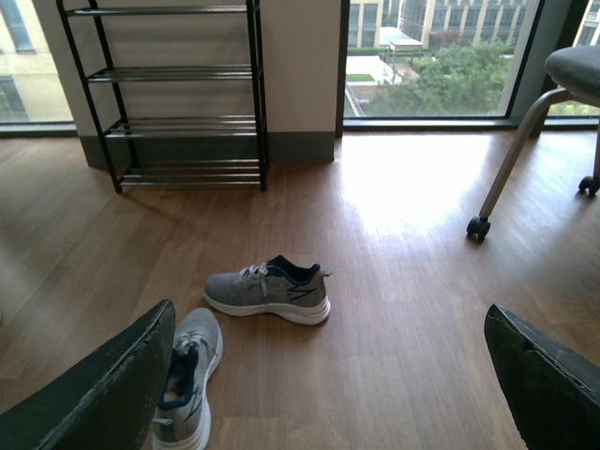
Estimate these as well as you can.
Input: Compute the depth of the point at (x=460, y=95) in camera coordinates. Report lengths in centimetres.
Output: ~169.5 centimetres.
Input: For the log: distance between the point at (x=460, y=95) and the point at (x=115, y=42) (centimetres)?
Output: ~141.5 centimetres.
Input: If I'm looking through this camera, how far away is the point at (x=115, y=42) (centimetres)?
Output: ~110.6 centimetres.
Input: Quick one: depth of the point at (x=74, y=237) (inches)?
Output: ~39.8 inches.
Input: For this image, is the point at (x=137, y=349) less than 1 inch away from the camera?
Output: No.
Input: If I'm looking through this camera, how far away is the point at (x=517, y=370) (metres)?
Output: ~0.084 metres.
